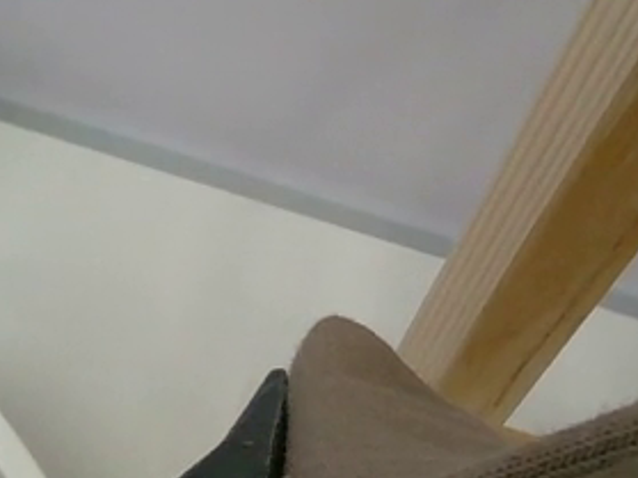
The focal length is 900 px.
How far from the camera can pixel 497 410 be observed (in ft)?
0.588

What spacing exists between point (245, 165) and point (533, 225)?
43.7 centimetres

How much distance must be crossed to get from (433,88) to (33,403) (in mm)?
273

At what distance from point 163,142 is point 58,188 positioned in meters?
0.082

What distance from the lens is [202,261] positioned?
1.655 ft

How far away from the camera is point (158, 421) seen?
0.430 metres

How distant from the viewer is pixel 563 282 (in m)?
0.151

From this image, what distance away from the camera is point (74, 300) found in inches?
18.28

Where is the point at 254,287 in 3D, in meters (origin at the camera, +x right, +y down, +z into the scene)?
(-0.036, 0.027, 0.502)

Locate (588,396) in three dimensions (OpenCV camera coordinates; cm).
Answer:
(15.4, 9.0, 50.8)

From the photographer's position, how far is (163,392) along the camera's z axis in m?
0.441

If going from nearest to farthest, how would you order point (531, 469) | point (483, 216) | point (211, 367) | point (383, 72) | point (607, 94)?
1. point (531, 469)
2. point (607, 94)
3. point (483, 216)
4. point (211, 367)
5. point (383, 72)

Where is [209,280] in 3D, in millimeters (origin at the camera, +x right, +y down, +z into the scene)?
(-61, 23, 497)

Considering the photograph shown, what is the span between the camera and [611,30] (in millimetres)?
140

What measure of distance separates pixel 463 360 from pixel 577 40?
62 millimetres

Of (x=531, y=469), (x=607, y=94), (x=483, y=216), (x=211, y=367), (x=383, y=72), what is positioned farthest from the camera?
(x=383, y=72)

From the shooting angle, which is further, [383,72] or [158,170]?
[158,170]

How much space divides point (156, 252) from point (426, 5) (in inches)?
7.82

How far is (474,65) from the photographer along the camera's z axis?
49.7 cm

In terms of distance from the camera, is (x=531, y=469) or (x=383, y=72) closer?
(x=531, y=469)

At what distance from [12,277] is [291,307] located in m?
0.149

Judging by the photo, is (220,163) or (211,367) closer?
(211,367)

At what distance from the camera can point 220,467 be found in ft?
0.337
